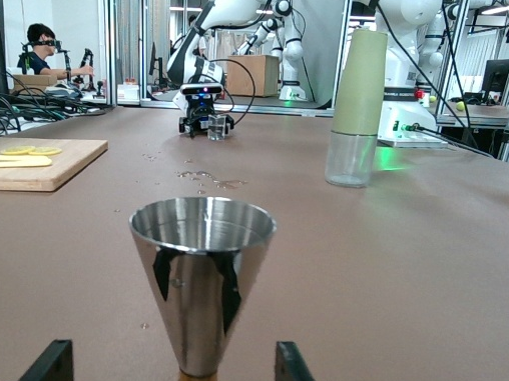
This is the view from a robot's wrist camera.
The gap from the gripper tips to the jigger seen at <202, 292> is around 68 mm.
